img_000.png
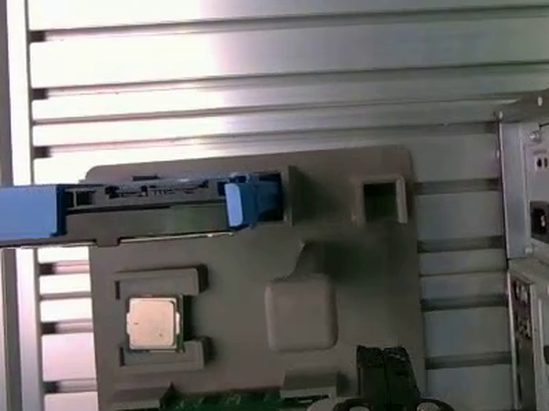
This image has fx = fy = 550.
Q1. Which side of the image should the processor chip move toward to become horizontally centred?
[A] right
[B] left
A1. A

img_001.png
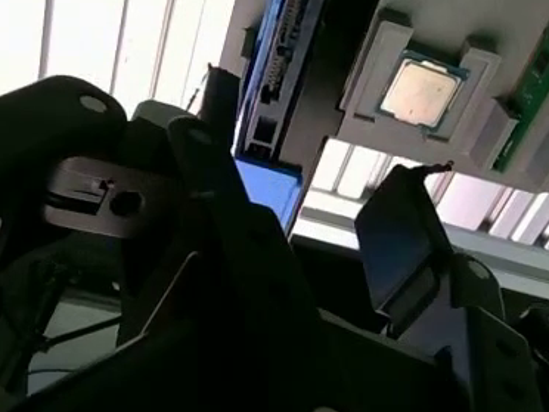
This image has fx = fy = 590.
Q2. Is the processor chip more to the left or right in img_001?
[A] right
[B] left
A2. A

